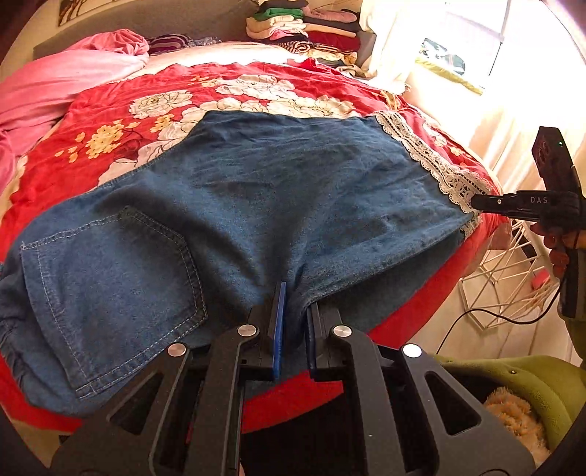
Prompt: distance camera the spot at pixel <168, 316>
[inches]
Response: 4.2 in

Prompt: Is the distance from the camera to the spot at pixel <247, 338> greater than the distance to the spot at pixel <435, 388>?
Response: yes

Prompt: What distance is the spot at pixel <386, 363> from the camera at (inches)?
Response: 2.5 in

Prompt: Give me the range from the camera to the spot at pixel <120, 264>. [inches]
Response: 4.2 in

